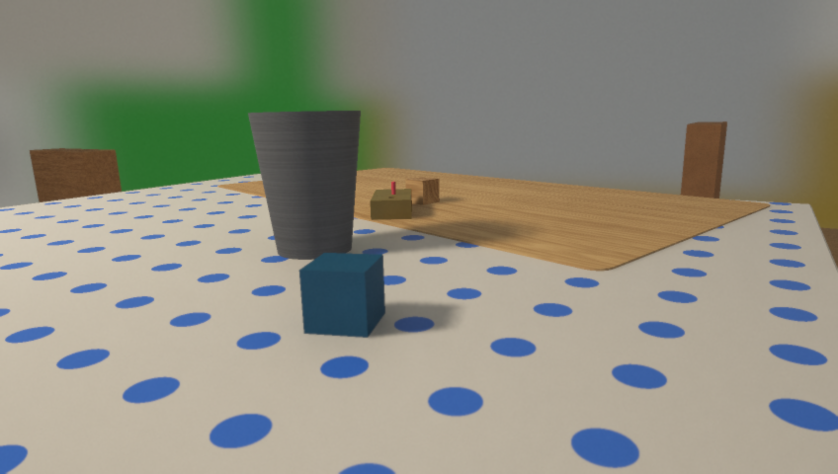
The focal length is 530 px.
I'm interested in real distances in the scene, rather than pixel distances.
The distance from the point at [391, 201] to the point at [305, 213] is 6.3 inches.
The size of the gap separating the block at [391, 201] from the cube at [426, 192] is 0.4 inches.
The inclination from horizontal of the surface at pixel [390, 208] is 90°.
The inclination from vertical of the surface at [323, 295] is 0°.
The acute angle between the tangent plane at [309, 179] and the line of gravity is 7°.
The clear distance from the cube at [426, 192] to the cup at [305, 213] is 7.3 inches.
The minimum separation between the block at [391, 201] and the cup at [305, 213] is 3.4 inches.
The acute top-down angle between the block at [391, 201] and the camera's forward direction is 0°.
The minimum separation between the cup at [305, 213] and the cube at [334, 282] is 4.3 inches.
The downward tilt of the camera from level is 13°.
